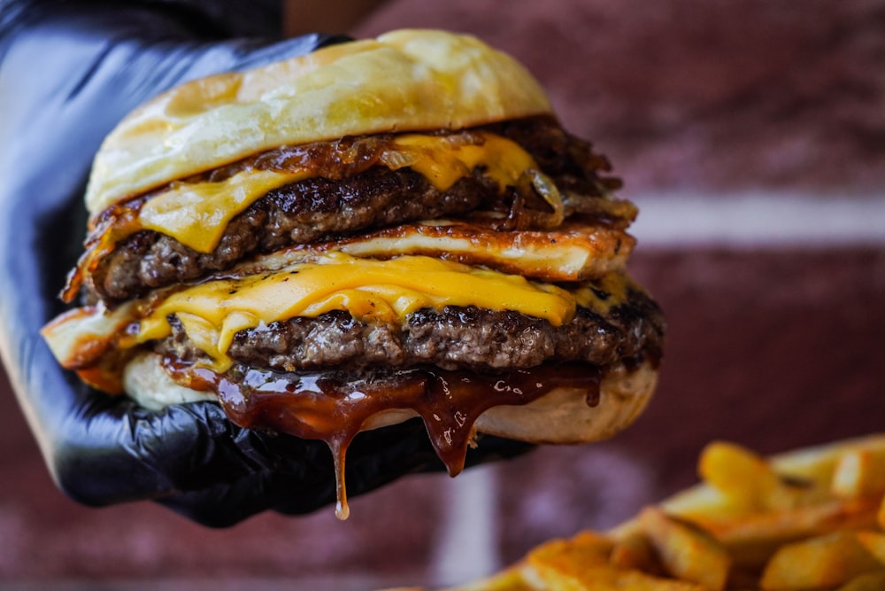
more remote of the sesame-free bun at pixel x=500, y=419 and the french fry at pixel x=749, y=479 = The french fry
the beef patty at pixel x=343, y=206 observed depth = 263 mm
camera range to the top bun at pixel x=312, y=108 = 262 mm
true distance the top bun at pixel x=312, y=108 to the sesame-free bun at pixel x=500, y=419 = 74 mm
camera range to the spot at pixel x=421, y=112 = 267 mm
